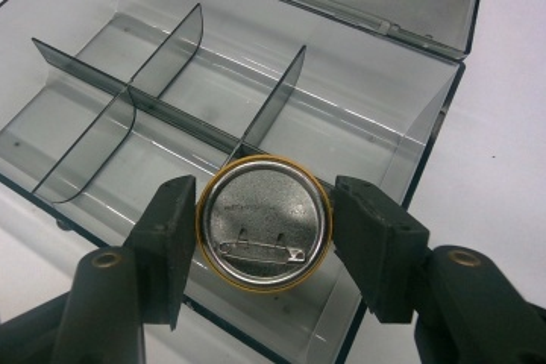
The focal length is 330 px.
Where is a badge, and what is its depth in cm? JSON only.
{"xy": [264, 220], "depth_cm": 9.3}
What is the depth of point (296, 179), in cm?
9.4
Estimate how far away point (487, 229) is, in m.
0.140
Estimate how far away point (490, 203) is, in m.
0.144
